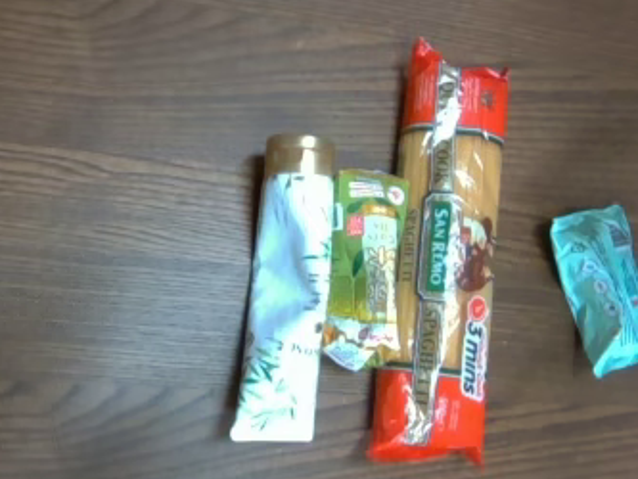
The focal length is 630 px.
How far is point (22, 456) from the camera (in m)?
0.415
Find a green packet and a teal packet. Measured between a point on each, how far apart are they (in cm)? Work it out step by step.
Green packet: at (361, 342), depth ≈ 42.8 cm
Teal packet: at (625, 334), depth ≈ 47.0 cm
Gap across the image ≈ 21.0 cm
Depth gap = 47.0 - 42.8 = 4.2 cm
Straight-line distance = √(gap across the image² + depth gap²) = √(21.0² + 4.2²) = 21.4 cm
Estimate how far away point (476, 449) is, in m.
0.450
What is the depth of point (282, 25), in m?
0.479
